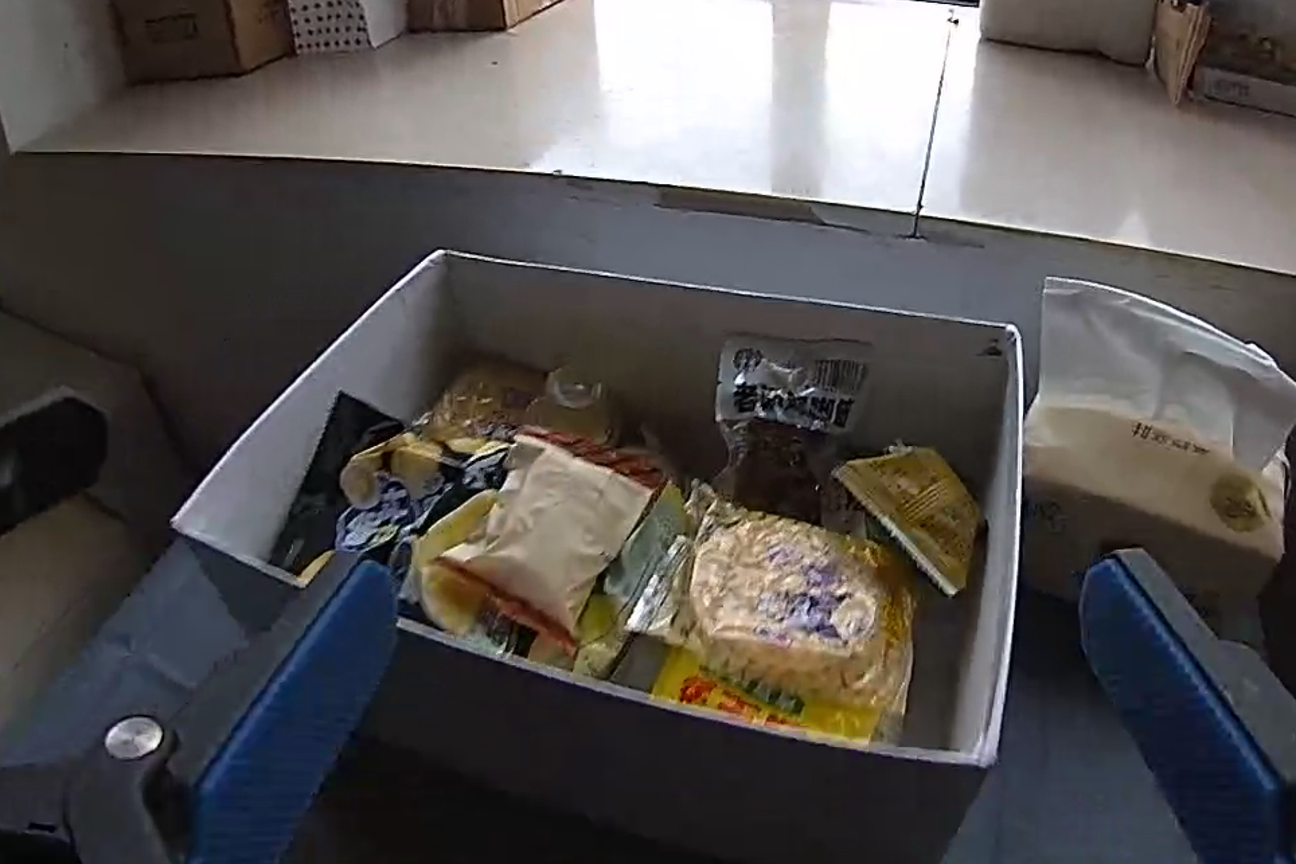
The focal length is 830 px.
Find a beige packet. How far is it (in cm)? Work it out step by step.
Location: (551, 517)
Edge pixels: (499, 497), (609, 562)
Size in pixels = √((609 − 499)² + (562 − 497)²) = 128 px
Real size ≈ 4.7 cm
Depth = focal length × real size / size in pixels = 830 × 4.7 / 128 = 30.5 cm
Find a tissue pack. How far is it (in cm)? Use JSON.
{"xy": [1151, 465], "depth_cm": 32.3}
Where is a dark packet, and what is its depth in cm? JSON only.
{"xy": [785, 418], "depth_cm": 35.6}
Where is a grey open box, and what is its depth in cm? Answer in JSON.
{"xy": [693, 777], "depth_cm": 22.3}
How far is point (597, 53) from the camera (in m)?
0.676
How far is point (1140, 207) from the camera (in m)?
0.426
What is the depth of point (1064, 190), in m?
0.442
